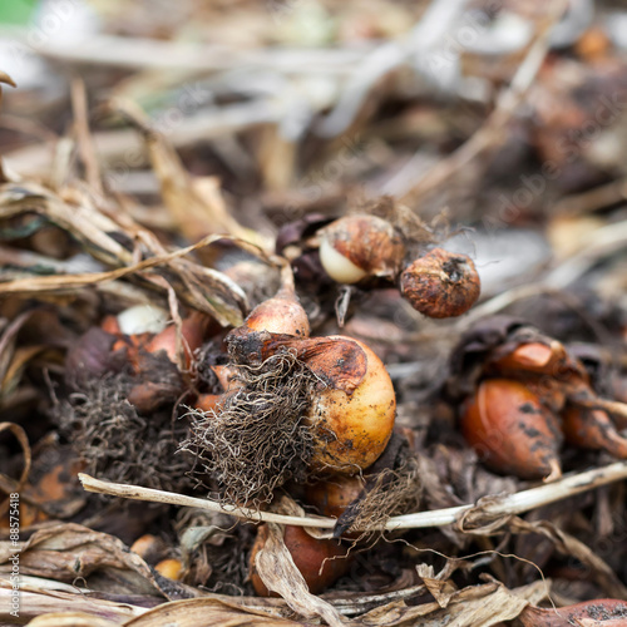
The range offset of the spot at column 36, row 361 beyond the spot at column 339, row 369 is 2.3 inches.
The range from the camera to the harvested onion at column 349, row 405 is 9.9 inches.
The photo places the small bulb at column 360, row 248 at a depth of 11.0 inches.
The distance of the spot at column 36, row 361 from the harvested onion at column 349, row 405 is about 4.9 inches.
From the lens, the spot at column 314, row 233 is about 11.7 inches away.
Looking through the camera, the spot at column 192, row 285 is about 11.2 inches away.
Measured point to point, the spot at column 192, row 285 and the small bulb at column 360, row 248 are 2.2 inches apart.
